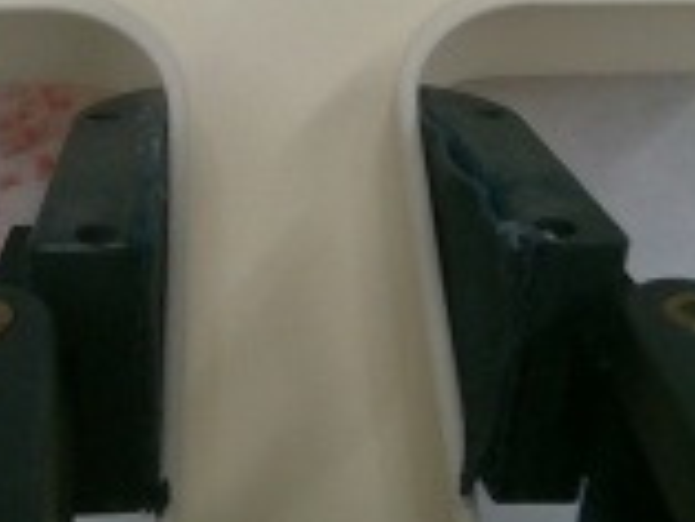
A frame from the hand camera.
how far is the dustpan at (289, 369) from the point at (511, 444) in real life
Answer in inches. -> roughly 1.1 inches
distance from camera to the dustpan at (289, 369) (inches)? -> Its depth is about 3.8 inches.
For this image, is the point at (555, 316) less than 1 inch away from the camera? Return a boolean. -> false
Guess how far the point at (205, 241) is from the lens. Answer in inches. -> Approximately 4.0 inches.
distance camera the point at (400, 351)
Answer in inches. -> I'd estimate 3.8 inches.
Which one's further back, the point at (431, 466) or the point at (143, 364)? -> The point at (431, 466) is further.
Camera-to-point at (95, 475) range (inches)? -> Estimated at 2.9 inches.
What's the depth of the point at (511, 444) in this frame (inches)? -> Estimated at 3.0 inches.
